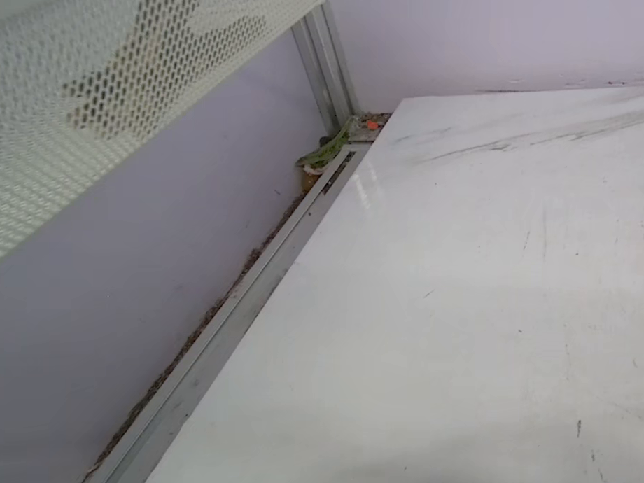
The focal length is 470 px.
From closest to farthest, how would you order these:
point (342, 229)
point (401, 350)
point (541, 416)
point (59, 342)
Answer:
point (541, 416)
point (401, 350)
point (59, 342)
point (342, 229)

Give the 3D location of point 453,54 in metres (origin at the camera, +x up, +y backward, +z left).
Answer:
(0.163, -0.444, -0.126)

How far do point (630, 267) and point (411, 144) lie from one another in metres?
0.231

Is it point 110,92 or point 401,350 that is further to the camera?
point 401,350

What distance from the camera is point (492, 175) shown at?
1.148 feet

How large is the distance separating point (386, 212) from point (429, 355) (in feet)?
0.458

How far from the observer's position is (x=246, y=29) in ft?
0.770

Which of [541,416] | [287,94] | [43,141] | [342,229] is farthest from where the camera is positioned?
[287,94]

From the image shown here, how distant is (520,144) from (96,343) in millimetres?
328

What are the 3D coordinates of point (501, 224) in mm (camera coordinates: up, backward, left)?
(12, -304, -121)

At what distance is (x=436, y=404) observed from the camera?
0.222 m

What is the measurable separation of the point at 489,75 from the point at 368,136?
5.20 inches

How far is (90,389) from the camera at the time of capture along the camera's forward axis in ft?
1.088

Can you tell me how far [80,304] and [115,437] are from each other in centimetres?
8.4

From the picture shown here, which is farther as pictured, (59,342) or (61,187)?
(59,342)

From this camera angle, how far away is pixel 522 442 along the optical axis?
0.189 m

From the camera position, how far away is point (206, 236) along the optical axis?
406mm

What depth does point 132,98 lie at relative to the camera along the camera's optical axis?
19.3 cm

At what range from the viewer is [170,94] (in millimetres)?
210

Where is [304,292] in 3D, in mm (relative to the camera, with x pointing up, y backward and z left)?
(-33, -327, 8)

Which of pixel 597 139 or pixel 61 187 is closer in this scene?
pixel 61 187

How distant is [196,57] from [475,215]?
0.194 meters

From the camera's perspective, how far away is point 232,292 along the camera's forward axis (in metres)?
0.419
